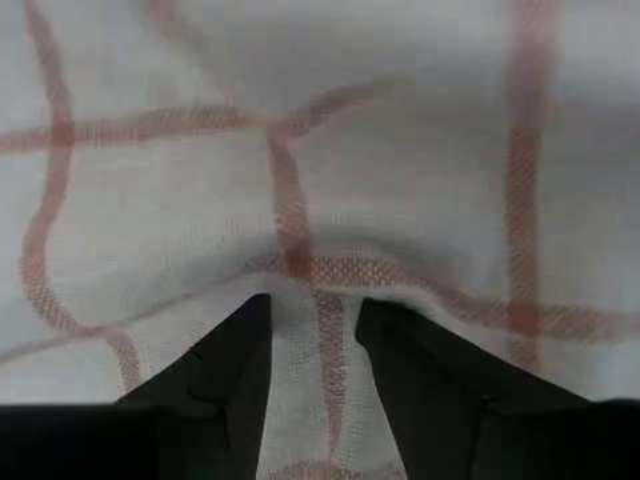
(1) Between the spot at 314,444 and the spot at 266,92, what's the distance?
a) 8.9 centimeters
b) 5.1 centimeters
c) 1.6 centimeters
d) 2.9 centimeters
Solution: a
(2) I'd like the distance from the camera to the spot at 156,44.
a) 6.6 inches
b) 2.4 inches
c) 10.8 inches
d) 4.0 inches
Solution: d
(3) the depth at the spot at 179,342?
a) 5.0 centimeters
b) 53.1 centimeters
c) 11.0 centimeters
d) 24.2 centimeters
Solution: c
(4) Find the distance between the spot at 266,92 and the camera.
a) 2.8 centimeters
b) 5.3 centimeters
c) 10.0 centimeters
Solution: c
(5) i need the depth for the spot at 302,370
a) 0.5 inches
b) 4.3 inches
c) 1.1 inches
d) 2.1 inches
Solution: b
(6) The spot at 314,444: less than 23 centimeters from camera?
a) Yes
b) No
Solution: a
